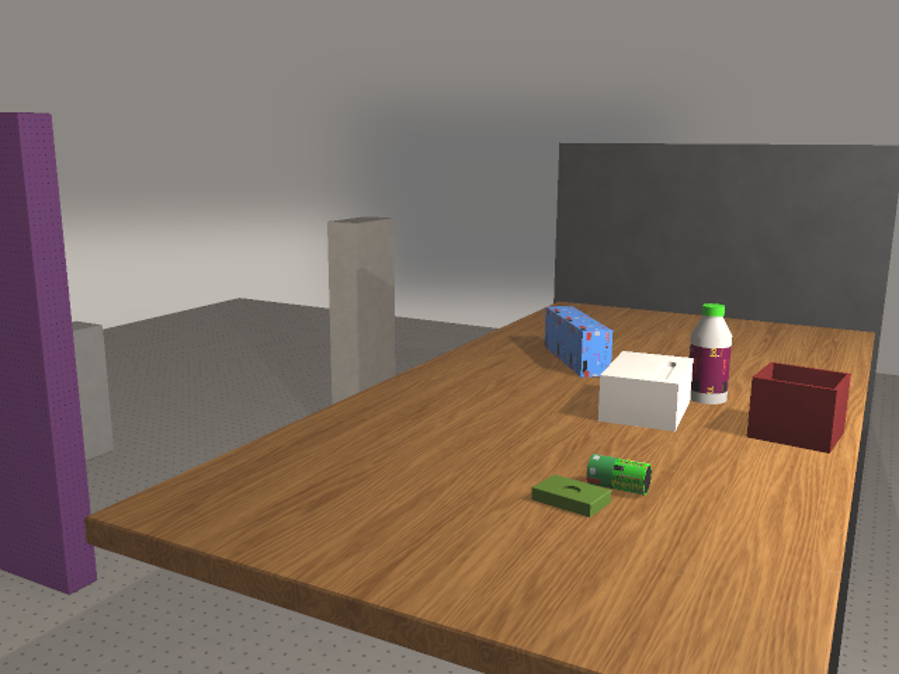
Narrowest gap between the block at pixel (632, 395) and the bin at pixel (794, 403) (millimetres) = 85 millimeters
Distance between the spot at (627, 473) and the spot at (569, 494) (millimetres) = 71 millimeters
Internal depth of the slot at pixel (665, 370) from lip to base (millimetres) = 7 millimeters
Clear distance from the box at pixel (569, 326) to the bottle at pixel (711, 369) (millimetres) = 134 millimeters
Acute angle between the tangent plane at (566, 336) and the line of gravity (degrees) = 0 degrees
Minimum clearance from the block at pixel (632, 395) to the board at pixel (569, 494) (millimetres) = 230 millimeters
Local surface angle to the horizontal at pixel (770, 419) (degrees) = 90 degrees
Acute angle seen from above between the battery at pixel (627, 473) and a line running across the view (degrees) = 28 degrees
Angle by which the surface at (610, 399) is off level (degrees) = 90 degrees
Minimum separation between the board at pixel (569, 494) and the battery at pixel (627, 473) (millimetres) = 15 millimeters
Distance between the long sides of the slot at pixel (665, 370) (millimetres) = 18 millimeters
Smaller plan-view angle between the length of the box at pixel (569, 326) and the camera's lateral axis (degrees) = 80 degrees
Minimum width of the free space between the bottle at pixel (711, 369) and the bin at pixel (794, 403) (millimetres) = 76 millimeters
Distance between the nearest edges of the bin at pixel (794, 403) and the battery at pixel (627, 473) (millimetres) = 225 millimeters
